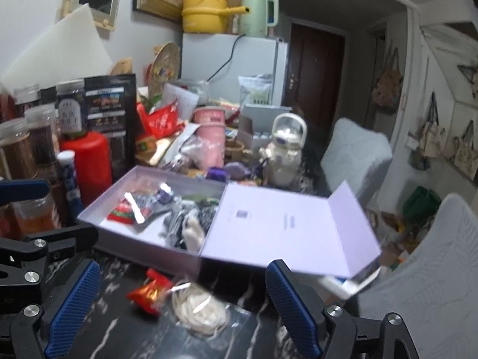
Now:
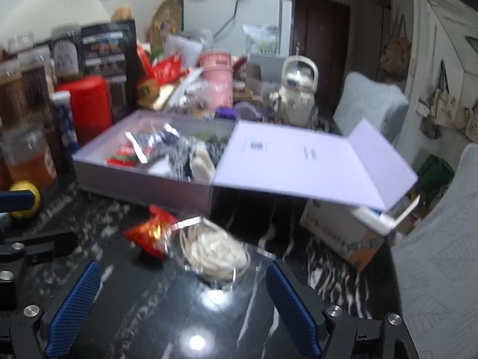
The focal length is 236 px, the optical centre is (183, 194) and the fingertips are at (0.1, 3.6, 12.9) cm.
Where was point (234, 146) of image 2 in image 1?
[222, 216]
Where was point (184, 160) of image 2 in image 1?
[177, 227]
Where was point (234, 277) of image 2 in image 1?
[215, 333]
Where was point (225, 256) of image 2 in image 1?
[209, 315]
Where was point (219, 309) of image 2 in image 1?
[202, 357]
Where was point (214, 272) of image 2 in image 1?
[199, 328]
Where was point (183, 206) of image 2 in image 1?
[175, 269]
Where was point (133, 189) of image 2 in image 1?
[132, 251]
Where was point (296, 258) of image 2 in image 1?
[268, 315]
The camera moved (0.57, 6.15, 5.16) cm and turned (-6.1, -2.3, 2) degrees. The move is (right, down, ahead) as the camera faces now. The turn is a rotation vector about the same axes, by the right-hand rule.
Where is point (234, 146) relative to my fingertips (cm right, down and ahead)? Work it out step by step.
In image 1: (222, 216)
Lens distortion: small
With the camera's turn undone = (222, 216) rotated by (6.1, 2.3, -2) degrees = (232, 189)
Shift in y = 189 - 146 = 43 px
Pixels from centre = 189 - 194 = -5 px
Depth = (focal length × move down - pixels from centre × move ahead) / shift = (236 × 6.15 - (-5) × 5.16) / 43 = (1451.4 - (-25.8)) / 43 = 1477.2 / 43 = 34.4 cm
Right of the camera ≈ 7.7 cm
Down from the camera ≈ -7.2 cm
Offset = (right, down, depth) - fingertips = (7.7, -7.2, 34.4) - (0.1, 3.6, 12.9) = (7.6, -10.8, 21.5) cm
Is that point where the fingertips would close? no
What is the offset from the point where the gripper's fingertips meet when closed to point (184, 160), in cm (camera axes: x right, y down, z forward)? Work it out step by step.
In image 1: (177, 227)
Lens distortion: small
With the camera's turn undone = (177, 227) rotated by (6.1, 2.3, -2) degrees = (187, 202)
Shift in y = 202 - 160 = 42 px
Pixels from centre = 202 - 194 = 8 px
Depth = (focal length × move down - pixels from centre × move ahead) / shift = (236 × 6.15 - 8 × 5.16) / 42 = (1451.4 - 41.28) / 42 = 1410.12 / 42 = 33.6 cm
Right of the camera = (x - centre x) × depth / focal length = (184 - 183) × 33.6 / 236 = 0.1 cm
Down from the camera = (y - centre y) × depth / focal length = (160 - 194) × 33.6 / 236 = -4.8 cm
Offset = (right, down, depth) - fingertips = (0.1, -4.8, 33.6) - (0.1, 3.6, 12.9) = (0.0, -8.4, 20.7) cm
Is that point where the fingertips would close? no
